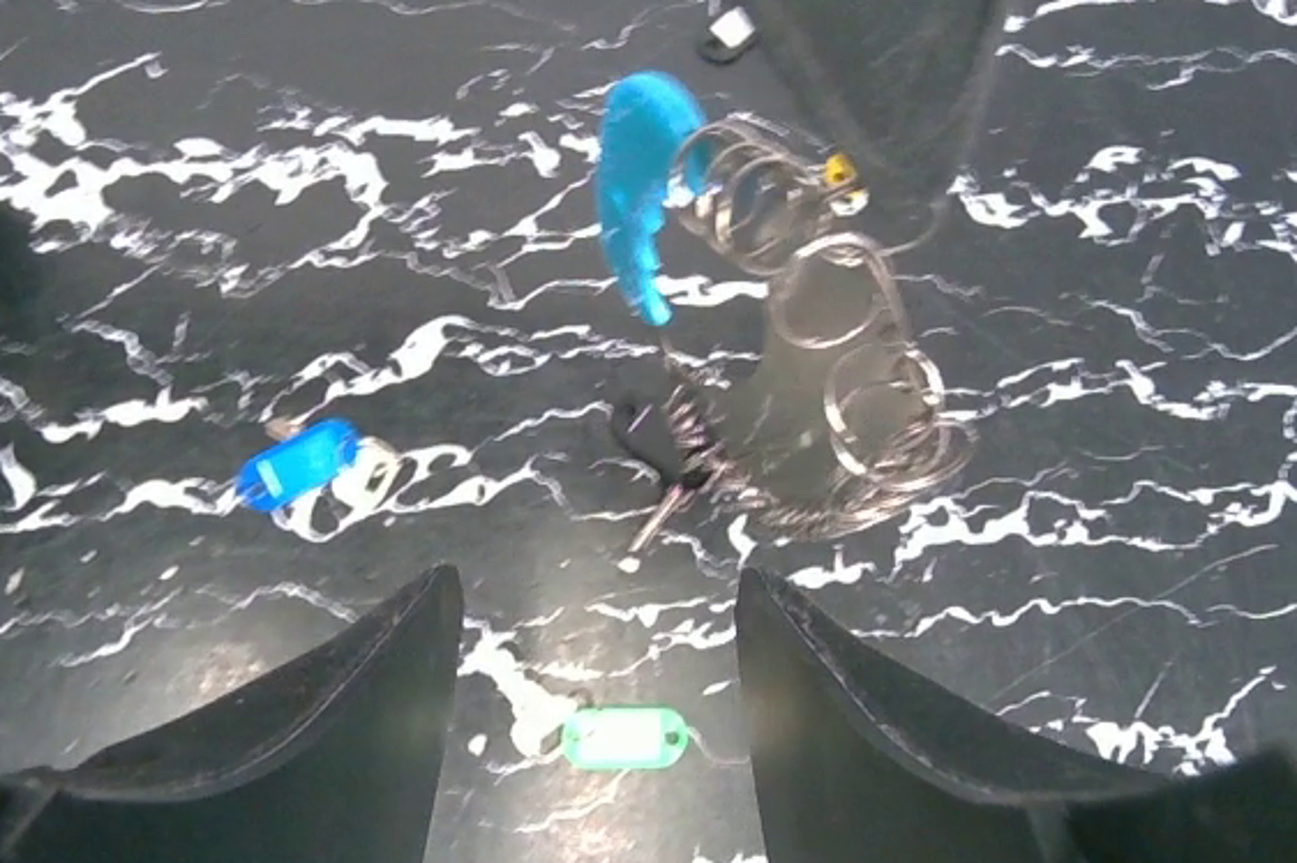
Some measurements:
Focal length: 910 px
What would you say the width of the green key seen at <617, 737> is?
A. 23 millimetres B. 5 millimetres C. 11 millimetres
A
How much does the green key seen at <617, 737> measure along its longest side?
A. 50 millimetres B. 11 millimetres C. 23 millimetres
A
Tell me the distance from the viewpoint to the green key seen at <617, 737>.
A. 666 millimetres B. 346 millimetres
B
